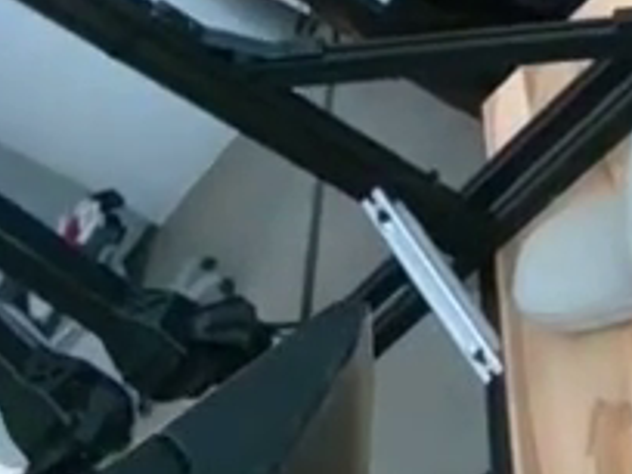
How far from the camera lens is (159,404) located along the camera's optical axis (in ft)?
2.92

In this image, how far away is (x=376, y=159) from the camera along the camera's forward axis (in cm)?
70.9

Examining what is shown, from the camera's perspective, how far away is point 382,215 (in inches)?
28.28

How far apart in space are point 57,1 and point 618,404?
1.343ft

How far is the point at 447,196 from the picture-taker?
2.383ft

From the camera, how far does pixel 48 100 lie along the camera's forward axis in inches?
188.37

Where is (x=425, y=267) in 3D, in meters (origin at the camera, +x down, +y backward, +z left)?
(0.021, -0.707, -0.079)

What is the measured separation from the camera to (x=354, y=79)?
0.66 meters

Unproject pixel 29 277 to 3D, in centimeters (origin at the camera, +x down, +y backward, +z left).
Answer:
(2.9, -81.5, 21.2)

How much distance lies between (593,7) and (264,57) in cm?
29.7

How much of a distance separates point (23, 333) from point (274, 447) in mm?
696

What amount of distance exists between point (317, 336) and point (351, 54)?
0.58 meters

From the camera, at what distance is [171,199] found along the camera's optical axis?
5.06 metres

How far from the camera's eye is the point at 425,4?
1911 mm

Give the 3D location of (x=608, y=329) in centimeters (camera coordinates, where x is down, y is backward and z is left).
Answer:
(5.6, -58.9, -17.6)

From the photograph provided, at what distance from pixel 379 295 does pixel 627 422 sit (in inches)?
12.94

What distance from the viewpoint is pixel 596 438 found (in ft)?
1.83

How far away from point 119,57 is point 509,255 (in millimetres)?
300
